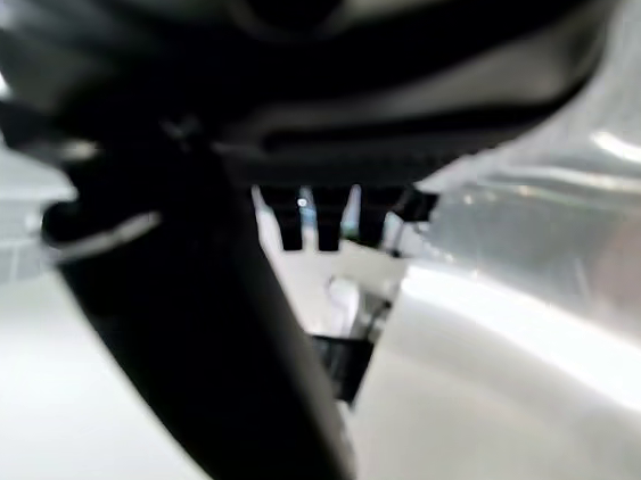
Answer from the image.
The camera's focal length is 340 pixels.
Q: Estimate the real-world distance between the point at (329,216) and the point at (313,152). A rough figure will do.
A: ~11 centimetres
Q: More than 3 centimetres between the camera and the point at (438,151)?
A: Yep
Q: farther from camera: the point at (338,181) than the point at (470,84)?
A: Yep
